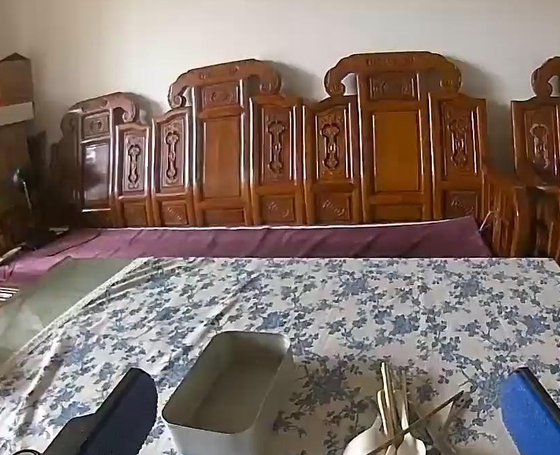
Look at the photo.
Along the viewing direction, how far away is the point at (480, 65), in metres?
approx. 1.4 metres
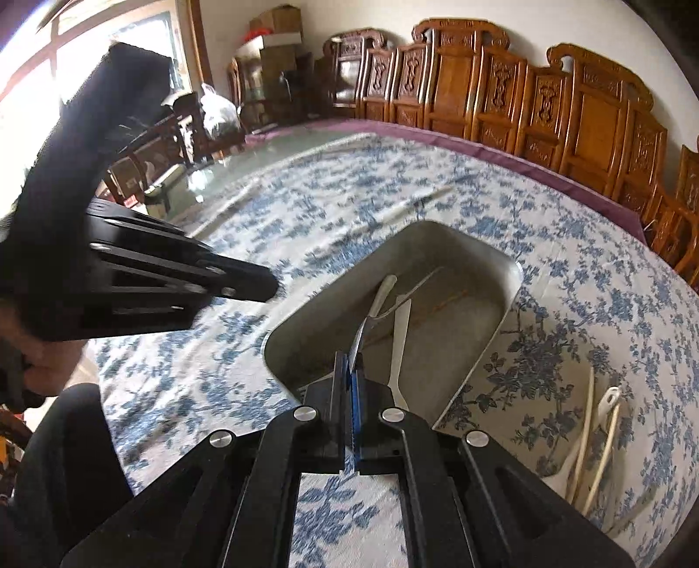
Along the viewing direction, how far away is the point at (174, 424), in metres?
approx. 0.2 metres
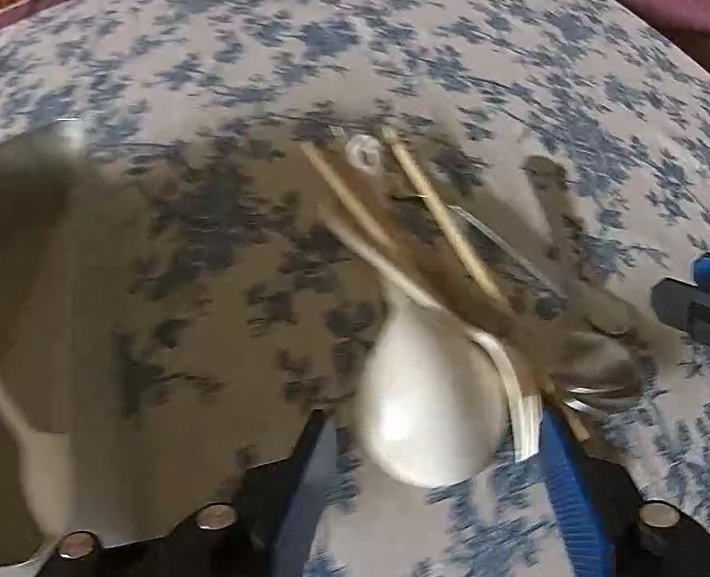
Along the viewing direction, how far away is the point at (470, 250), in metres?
approx. 0.2 metres
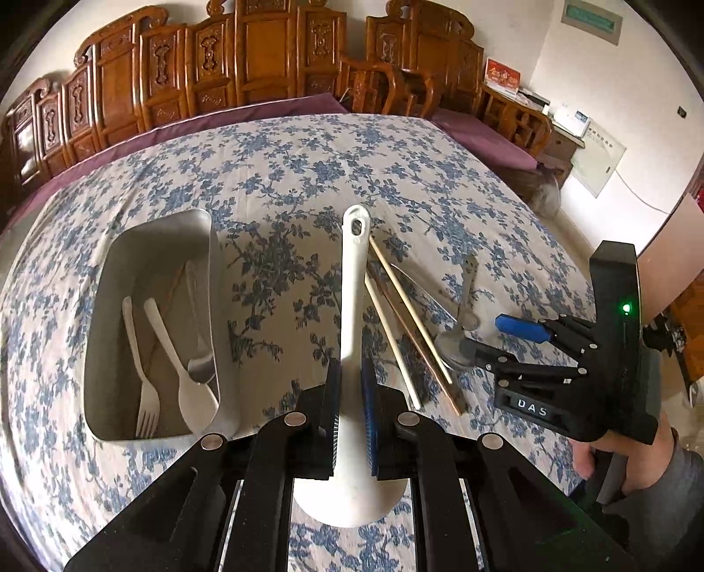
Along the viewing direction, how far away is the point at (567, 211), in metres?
approx. 1.3 metres
